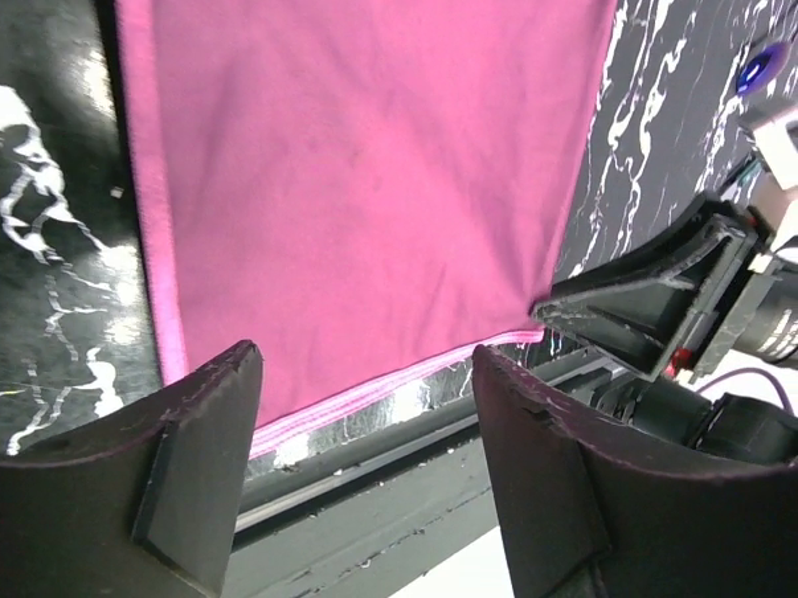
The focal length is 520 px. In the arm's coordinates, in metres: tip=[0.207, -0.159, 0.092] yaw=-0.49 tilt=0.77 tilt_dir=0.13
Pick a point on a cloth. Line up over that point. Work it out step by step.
Cloth: at (357, 134)
Where the gripper would land: (245, 262)
Gap right in the image ~ 0.054 m
Gap up in the image ~ 0.046 m
Image right, in the arm's axes = (cos(yaw), sin(yaw)) = (cos(-0.49), sin(-0.49)) = (0.882, -0.471)
Image up, in the arm's axes = (-sin(yaw), cos(yaw)) = (0.471, 0.882)
Move = gap right * image right + gap up * image up = 0.054 * (0.882, -0.471) + 0.046 * (0.471, 0.882) = (0.069, 0.015) m
Goal = tip + move = (0.207, -0.159) + (0.069, 0.015) = (0.276, -0.144) m
Length of the move = sqrt(0.069**2 + 0.015**2) = 0.071 m
Lined up already (within 0.02 m)? 0.071 >= 0.02, so no
